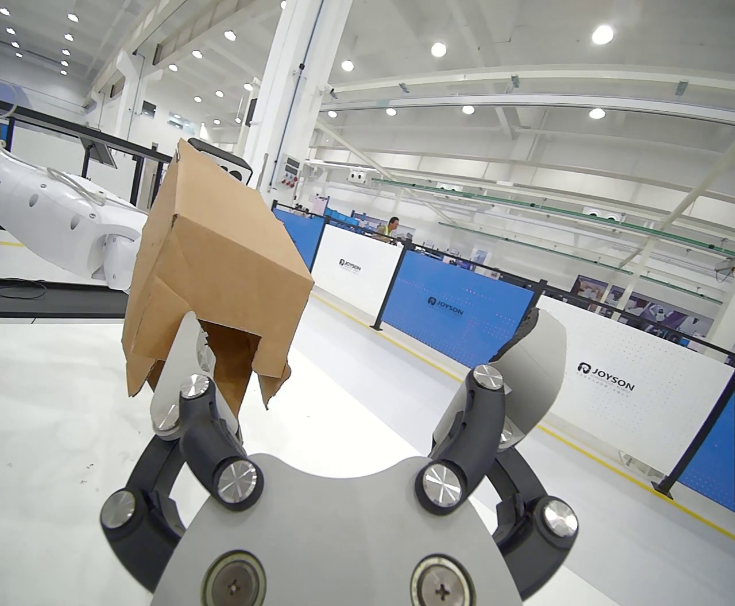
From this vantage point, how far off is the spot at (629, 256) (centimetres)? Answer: 423.3
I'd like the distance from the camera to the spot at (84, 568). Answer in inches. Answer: 8.3
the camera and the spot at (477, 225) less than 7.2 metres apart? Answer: Yep
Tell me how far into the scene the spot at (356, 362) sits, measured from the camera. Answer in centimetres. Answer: 221.0
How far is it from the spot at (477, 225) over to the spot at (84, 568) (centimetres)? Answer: 599.8
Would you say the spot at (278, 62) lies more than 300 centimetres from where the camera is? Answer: Yep
